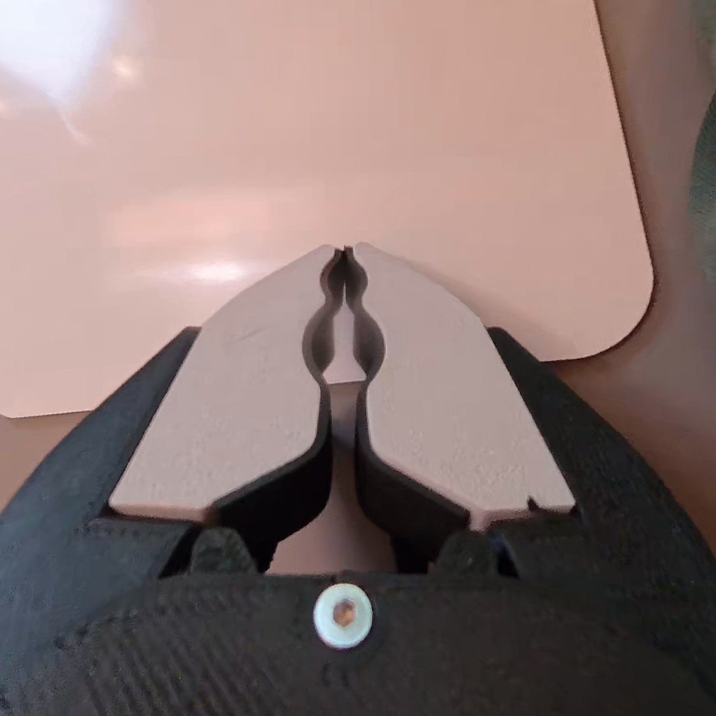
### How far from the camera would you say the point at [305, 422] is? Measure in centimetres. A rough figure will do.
Approximately 8 cm.

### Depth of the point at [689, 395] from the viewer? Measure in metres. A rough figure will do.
Approximately 0.13 m.

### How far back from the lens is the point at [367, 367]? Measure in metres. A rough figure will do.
Approximately 0.11 m.

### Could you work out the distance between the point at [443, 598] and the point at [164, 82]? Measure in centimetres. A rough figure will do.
Approximately 18 cm.

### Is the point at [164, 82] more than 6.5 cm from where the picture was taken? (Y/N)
Y.

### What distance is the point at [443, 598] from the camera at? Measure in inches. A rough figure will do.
Approximately 2 in.

